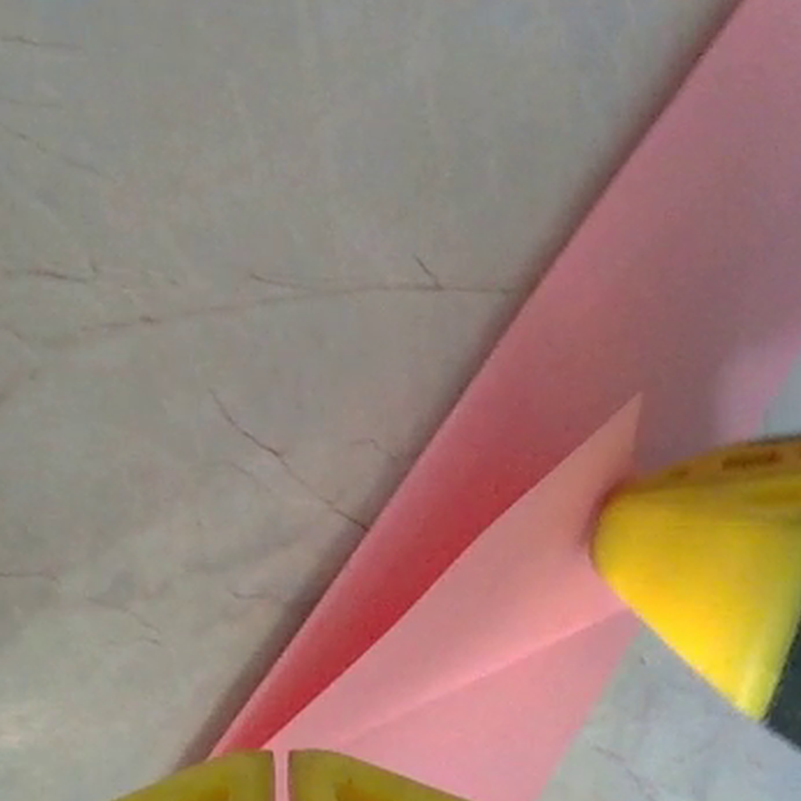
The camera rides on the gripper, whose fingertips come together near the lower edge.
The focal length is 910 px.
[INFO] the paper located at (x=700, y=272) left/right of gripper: right
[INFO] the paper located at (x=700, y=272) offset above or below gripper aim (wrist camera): 2.2 centimeters up
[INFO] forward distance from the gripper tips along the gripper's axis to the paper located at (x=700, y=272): 12.5 centimeters
